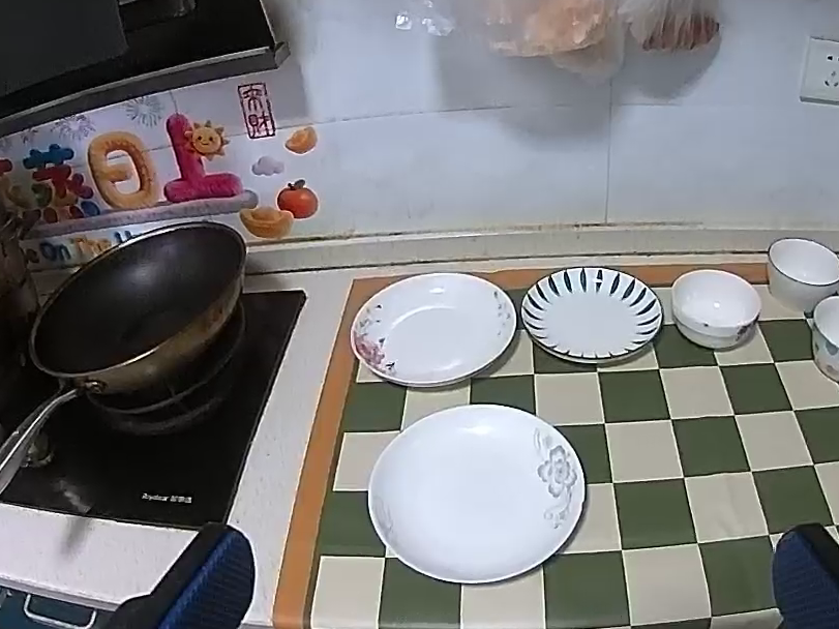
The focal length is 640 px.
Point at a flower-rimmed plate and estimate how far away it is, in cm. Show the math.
Pixel: (435, 328)
Endpoints: (352, 342), (517, 319)
Size in pixels = sqrt((517 - 352)^2 + (342 - 319)^2) = 167 px
Physical size ≈ 21.1 cm
Depth = focal length * physical size / size in pixels = 640 * 21.1 / 167 = 80.9 cm
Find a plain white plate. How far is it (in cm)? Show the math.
Pixel: (476, 493)
Endpoints: (368, 495), (586, 495)
Size in pixels = 586 - 368 = 218 px
Physical size ≈ 21.4 cm
Depth = focal length * physical size / size in pixels = 640 * 21.4 / 218 = 62.8 cm
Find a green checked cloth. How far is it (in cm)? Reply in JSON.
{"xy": [766, 468], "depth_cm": 63.5}
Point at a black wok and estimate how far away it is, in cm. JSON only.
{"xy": [140, 312], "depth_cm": 77.0}
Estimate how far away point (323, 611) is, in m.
0.539
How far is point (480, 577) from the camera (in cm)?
55.8
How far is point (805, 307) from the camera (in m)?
0.804
